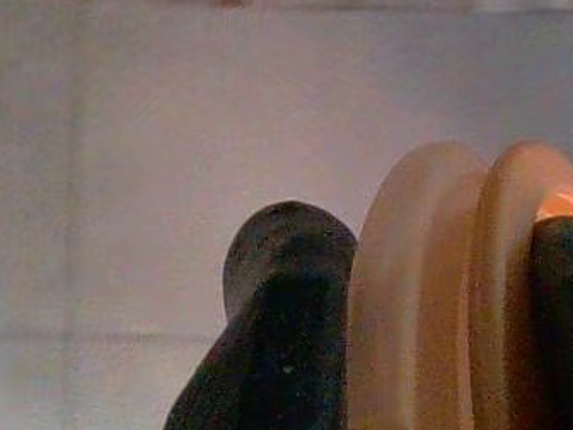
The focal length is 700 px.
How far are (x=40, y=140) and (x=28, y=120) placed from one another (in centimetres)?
2.0

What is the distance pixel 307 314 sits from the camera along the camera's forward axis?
68mm

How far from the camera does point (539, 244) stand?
8.2 cm

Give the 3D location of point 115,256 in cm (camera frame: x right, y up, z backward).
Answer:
(-15.2, -3.9, -65.4)

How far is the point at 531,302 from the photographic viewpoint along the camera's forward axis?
0.250ft

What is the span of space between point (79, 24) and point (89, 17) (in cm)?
1.1

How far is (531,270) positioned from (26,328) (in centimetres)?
63.9

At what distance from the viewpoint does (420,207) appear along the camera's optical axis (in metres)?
0.09

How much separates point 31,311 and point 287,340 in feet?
2.09

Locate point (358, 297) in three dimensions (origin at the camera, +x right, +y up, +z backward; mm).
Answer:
(8, -9, -78)

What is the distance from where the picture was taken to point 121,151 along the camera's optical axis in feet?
2.13

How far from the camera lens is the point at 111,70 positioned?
0.64 m

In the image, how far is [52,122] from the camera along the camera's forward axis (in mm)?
646

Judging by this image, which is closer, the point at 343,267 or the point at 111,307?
the point at 343,267

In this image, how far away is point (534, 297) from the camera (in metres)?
0.08

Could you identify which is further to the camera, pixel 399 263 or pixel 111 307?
pixel 111 307

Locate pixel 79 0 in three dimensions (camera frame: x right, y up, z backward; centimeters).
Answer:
(-18.0, 18.9, -63.9)

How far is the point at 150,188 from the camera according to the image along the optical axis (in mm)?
651
